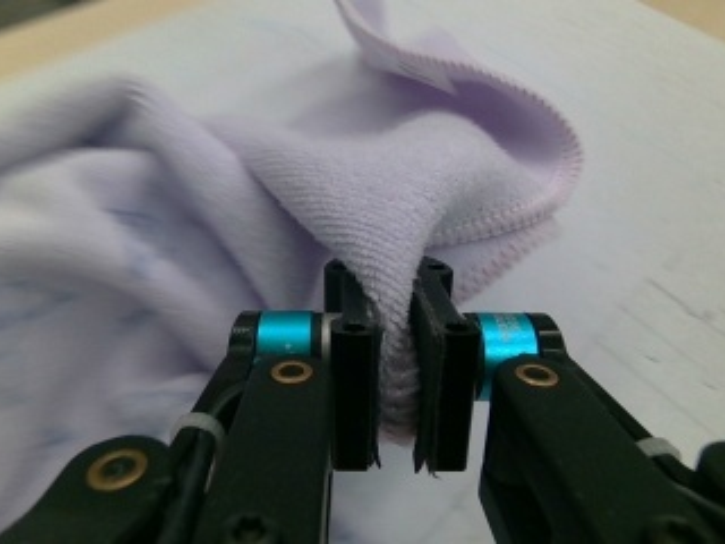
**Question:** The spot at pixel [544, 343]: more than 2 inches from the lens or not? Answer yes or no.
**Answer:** Yes.

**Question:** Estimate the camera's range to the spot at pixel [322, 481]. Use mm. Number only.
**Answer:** 52

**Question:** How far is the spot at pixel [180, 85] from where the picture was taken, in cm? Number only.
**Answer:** 23.1

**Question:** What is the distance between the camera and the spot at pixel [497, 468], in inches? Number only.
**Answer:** 2.9

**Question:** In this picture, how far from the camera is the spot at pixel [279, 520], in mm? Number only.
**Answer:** 47

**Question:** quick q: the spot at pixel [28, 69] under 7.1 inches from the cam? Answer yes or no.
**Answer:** No.

